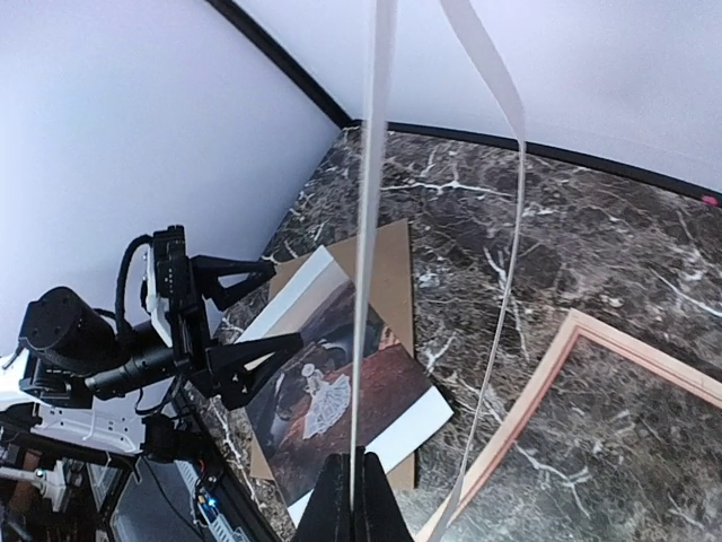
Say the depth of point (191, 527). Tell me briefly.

The depth is 0.602 metres.

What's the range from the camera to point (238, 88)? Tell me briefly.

It's roughly 0.709 metres from the lens.

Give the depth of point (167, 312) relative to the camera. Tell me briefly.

It's roughly 0.286 metres from the lens.

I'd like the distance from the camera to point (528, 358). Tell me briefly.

About 0.414 metres.

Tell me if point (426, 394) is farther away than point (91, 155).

no

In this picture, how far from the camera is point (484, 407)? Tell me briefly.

Estimated at 0.421 metres.

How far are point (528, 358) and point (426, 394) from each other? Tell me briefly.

About 0.134 metres apart.

